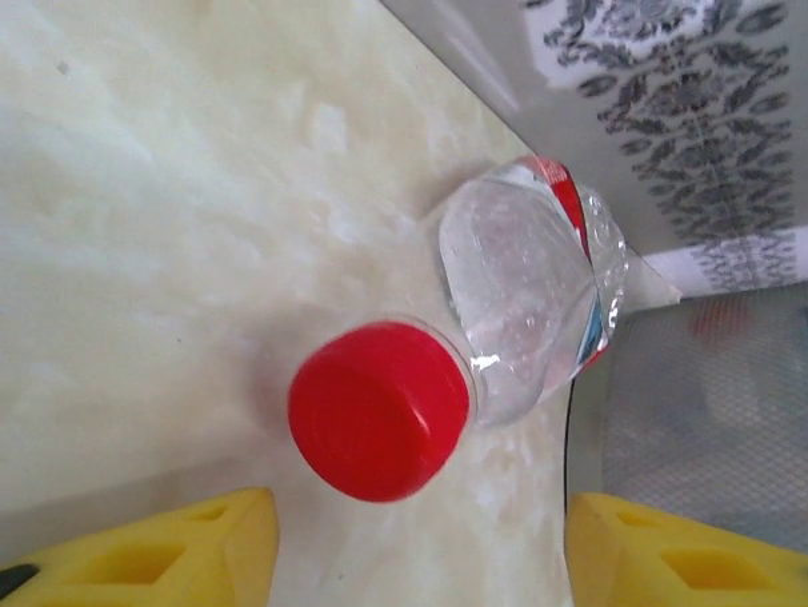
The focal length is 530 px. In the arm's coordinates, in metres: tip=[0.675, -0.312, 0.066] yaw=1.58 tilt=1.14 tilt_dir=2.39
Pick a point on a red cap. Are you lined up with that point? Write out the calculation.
Red cap: at (378, 400)
Going straight down, the gripper lands at: (403, 514)
Error right in the image ≈ -0.013 m
Error up in the image ≈ 0.019 m
Image right, in the arm's axes = (cos(yaw), sin(yaw)) = (cos(1.58), sin(1.58)) = (-0.009, 1.000)
Image up, in the arm's axes = (-sin(yaw), cos(yaw)) = (-1.000, -0.009)
Move = error right · image right + error up · image up = -0.013 · (-0.009, 1.000) + 0.019 · (-1.000, -0.009) = (-0.019, -0.013) m
Target = tip + move = (0.675, -0.312) + (-0.019, -0.013) = (0.656, -0.325) m
Distance to move = √((-0.019)² + (-0.013)²) = 0.023 m
Lined up (within 0.02 m)? 0.023 ≥ 0.02, so no
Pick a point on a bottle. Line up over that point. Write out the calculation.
Bottle: at (508, 279)
Going straight down, the gripper lands at: (403, 514)
Error right in the image ≈ 0.038 m
Error up in the image ≈ 0.056 m
Image right, in the arm's axes = (cos(yaw), sin(yaw)) = (cos(1.58), sin(1.58)) = (-0.009, 1.000)
Image up, in the arm's axes = (-sin(yaw), cos(yaw)) = (-1.000, -0.009)
Move = error right · image right + error up · image up = 0.038 · (-0.009, 1.000) + 0.056 · (-1.000, -0.009) = (-0.056, 0.037) m
Target = tip + move = (0.675, -0.312) + (-0.056, 0.037) = (0.619, -0.275) m
Distance to move = √((-0.056)² + 0.037²) = 0.067 m
Already lined up (within 0.02 m)? 0.067 ≥ 0.02, so no
